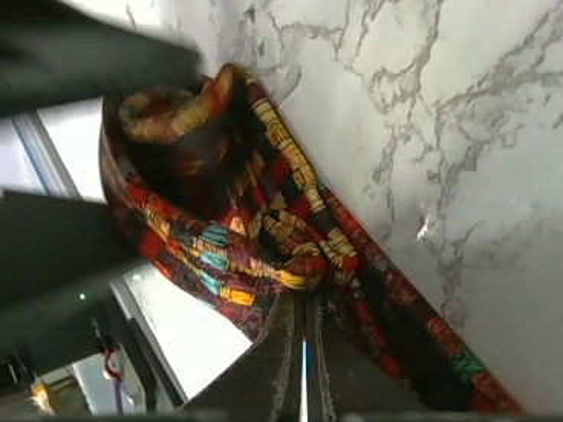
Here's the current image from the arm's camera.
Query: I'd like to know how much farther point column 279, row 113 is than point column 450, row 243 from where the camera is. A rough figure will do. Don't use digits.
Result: Four centimetres.
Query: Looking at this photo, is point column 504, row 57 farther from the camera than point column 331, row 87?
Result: No.
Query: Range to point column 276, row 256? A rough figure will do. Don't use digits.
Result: Fourteen centimetres.
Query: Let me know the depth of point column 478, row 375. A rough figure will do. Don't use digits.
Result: Eleven centimetres.
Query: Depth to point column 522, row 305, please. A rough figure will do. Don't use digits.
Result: Ten centimetres.
